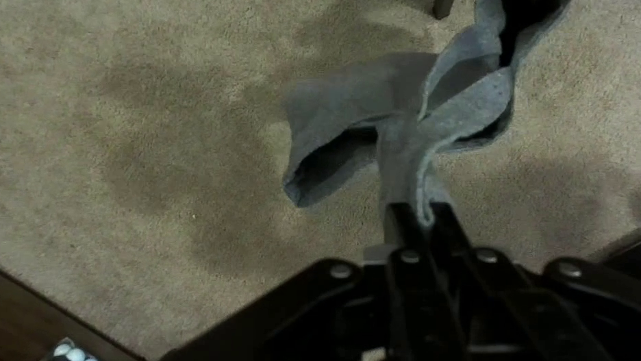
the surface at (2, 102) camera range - 117 cm
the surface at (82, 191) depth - 120 cm
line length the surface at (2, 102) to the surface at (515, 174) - 116 cm
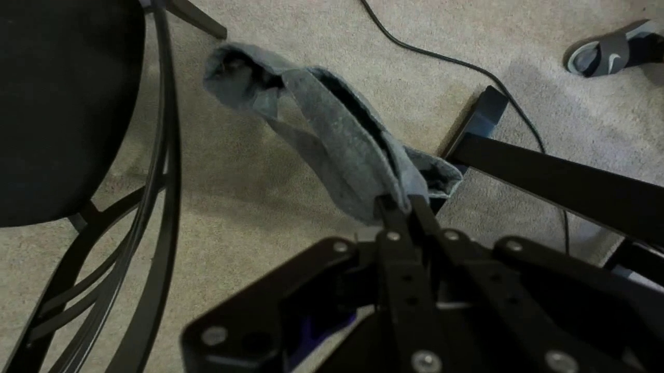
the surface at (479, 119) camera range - 103 cm
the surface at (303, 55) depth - 96 cm
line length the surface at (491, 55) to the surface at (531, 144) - 31 cm
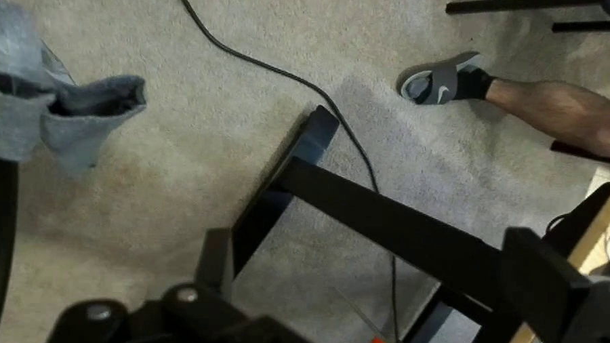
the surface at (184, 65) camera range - 107 cm
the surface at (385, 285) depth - 154 cm
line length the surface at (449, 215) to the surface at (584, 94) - 58 cm
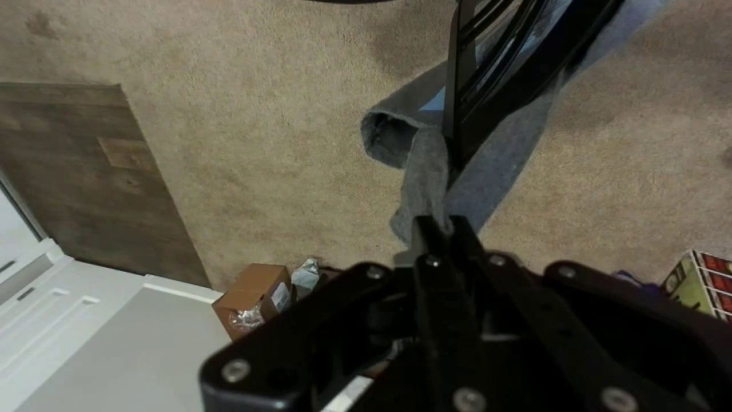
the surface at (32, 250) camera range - 253 cm
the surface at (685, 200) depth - 113 cm
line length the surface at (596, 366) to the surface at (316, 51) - 130 cm
